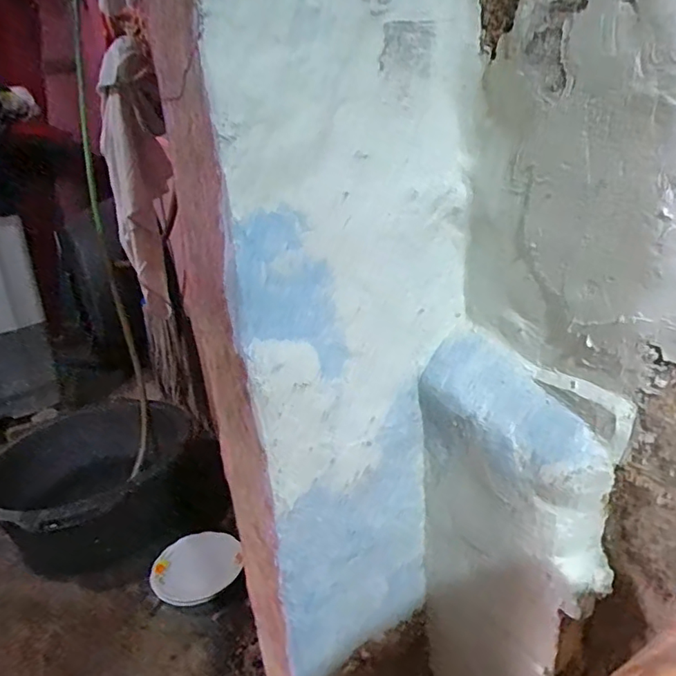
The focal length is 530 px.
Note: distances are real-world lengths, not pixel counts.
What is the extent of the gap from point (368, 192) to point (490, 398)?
216 mm

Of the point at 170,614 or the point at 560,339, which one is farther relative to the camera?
the point at 170,614

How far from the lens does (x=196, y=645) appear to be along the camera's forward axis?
1.105 meters

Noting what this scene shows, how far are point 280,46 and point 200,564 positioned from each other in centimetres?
112.8

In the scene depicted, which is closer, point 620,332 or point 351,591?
point 620,332

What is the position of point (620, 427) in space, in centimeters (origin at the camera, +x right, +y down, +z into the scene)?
(22.0, 7.0, 41.4)

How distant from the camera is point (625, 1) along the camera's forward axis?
332 millimetres

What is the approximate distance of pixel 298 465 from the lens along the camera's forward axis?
0.490 meters

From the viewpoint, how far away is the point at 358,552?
56.2 centimetres

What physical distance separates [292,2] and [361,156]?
0.119 metres

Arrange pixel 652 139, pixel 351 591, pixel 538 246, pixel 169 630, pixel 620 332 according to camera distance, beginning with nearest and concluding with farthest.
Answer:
pixel 652 139
pixel 620 332
pixel 538 246
pixel 351 591
pixel 169 630

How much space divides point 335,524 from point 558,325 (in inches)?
11.24

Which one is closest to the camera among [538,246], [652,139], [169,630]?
[652,139]

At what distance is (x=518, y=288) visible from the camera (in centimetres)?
46.6

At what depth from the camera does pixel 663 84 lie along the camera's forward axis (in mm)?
327

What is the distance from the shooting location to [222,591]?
118.6 centimetres

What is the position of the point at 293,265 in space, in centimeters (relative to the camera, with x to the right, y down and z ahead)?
(-3.6, -5.9, 43.2)

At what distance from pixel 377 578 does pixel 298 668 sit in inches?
5.52

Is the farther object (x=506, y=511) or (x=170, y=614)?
(x=170, y=614)

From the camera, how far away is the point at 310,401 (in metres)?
0.473

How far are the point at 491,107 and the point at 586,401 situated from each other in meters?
0.257

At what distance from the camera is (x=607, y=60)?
352mm

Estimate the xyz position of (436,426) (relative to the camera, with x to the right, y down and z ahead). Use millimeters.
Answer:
(99, 88, 532)
